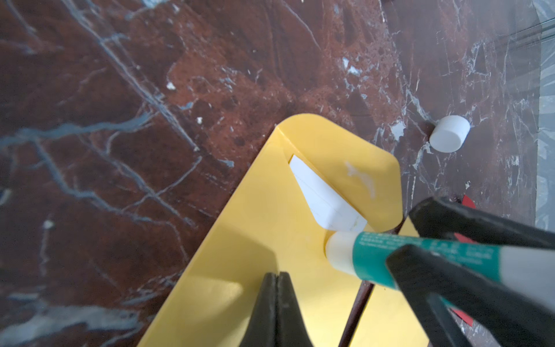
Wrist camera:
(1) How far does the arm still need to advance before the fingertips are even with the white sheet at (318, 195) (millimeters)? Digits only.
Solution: 34
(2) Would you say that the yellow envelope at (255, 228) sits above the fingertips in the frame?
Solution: yes
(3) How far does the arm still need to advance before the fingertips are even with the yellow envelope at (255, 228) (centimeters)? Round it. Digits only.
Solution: 1
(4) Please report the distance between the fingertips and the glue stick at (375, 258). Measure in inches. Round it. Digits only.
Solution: 2
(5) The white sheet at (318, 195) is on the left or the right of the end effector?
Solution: right
